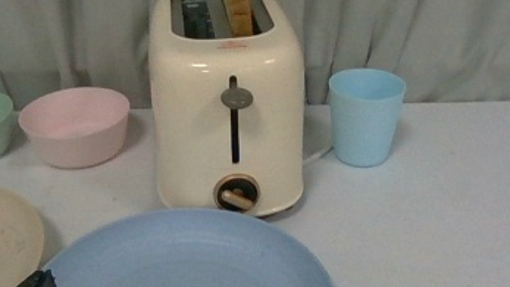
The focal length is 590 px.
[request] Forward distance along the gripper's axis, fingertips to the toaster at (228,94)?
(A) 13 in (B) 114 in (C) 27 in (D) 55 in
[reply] (A)
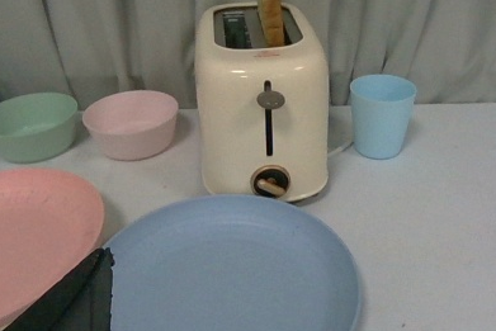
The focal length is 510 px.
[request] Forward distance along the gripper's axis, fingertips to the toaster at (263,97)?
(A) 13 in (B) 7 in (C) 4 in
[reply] (A)
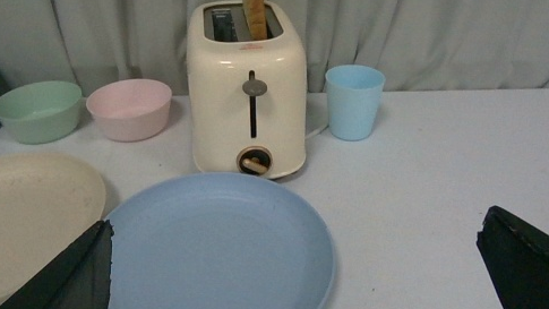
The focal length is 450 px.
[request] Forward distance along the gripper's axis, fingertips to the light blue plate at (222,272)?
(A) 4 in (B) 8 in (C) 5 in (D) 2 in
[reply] (B)
